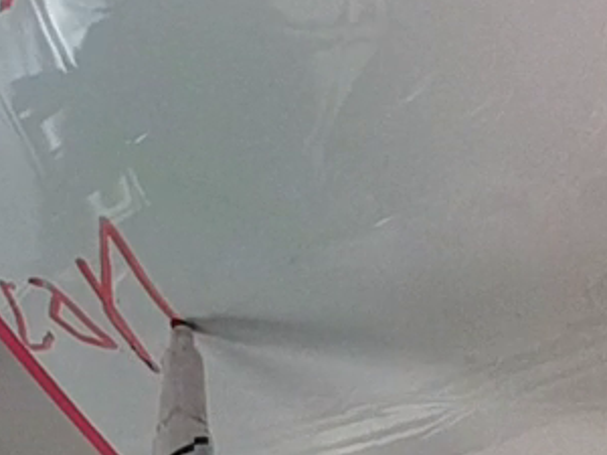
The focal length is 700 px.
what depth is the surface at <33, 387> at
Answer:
Somewhere near 18.1 inches.
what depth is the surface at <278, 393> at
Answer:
Somewhere near 5.9 inches.
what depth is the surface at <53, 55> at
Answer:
Somewhere near 4.2 inches.
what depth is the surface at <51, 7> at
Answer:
Somewhere near 3.9 inches.
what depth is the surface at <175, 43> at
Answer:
Somewhere near 3.9 inches.
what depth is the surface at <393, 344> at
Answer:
Somewhere near 5.2 inches.
